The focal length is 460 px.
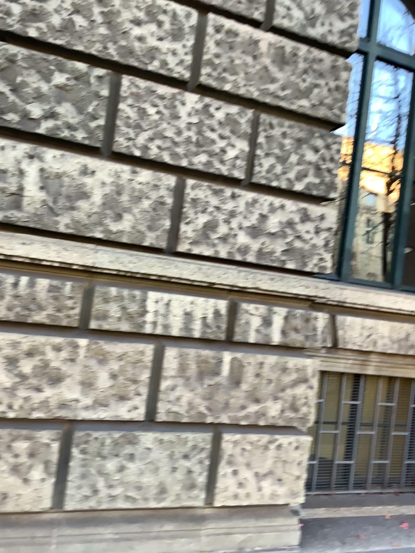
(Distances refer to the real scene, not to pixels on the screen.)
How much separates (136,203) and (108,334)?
0.78m

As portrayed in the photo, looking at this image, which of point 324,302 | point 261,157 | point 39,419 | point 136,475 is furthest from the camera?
point 324,302

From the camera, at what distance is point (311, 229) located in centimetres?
303

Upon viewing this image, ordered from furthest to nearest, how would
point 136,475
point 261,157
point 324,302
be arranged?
point 324,302, point 261,157, point 136,475

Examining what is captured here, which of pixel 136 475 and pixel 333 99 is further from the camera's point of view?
pixel 333 99

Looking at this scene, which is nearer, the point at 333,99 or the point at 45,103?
the point at 45,103

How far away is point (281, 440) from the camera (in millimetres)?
2953

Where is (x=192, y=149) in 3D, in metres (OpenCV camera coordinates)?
(-0.09, -0.74, 2.78)

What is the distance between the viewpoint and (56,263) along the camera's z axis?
8.24ft

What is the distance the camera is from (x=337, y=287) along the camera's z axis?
3.14m

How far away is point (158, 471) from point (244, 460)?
554mm

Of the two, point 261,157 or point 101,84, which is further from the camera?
point 261,157

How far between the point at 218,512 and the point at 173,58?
2806mm

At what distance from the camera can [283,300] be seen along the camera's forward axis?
9.87ft

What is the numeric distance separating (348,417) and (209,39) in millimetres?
3007

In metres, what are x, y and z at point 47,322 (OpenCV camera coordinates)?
(-0.87, 0.28, 2.52)

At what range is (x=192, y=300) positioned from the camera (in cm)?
279

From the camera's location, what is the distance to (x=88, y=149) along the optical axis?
2.59 metres

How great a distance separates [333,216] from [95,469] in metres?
2.16

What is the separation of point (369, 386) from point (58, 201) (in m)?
2.87

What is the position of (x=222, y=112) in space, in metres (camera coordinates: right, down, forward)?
(0.10, -0.98, 2.84)

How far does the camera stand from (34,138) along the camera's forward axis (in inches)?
98.3

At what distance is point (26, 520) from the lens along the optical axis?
8.27ft
